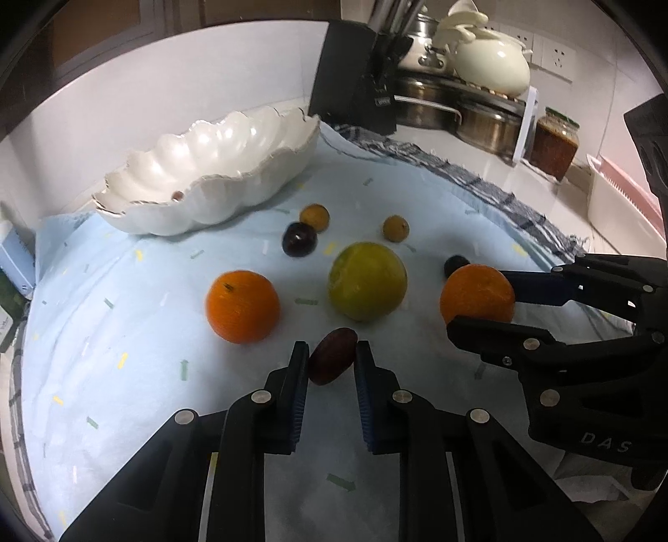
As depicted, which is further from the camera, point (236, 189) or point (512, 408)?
point (236, 189)

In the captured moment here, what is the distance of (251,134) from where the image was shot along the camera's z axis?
0.324m

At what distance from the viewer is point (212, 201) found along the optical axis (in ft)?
0.569

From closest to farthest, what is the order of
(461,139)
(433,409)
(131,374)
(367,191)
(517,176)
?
1. (433,409)
2. (131,374)
3. (367,191)
4. (517,176)
5. (461,139)

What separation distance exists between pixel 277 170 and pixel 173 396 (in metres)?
0.183

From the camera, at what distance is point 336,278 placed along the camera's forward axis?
14.1 centimetres

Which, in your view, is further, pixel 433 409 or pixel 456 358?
pixel 456 358

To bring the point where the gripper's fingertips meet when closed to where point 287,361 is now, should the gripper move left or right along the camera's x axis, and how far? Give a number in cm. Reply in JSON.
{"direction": "left", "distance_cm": 2.5}

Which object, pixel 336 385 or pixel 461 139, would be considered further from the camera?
pixel 461 139

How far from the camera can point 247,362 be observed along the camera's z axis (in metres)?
0.141

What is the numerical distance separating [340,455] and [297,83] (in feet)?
1.884

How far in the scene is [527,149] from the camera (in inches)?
14.24

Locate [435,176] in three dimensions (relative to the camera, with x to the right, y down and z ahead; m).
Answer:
(0.115, -0.119, 0.250)

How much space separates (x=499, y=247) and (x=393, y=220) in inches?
4.04

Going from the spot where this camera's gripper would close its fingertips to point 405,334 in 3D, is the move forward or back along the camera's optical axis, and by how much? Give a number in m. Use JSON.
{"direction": "forward", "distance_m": 0.019}

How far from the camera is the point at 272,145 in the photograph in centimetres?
30.9

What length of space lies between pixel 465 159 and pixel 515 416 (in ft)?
1.288

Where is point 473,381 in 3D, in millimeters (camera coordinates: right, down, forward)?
(81, 56, 123)

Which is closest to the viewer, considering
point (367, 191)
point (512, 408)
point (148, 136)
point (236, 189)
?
point (512, 408)

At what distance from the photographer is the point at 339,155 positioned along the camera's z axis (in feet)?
1.058

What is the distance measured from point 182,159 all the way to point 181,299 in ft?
0.873

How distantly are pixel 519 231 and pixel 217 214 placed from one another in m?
0.279

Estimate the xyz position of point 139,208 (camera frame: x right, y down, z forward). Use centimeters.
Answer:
(-14.4, -5.6, 14.7)

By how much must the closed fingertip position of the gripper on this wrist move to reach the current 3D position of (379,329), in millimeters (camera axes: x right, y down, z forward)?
(29, -6, 22)

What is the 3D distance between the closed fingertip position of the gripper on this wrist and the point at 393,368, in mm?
38

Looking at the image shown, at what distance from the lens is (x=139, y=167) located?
260 millimetres

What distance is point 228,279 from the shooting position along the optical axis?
139 millimetres
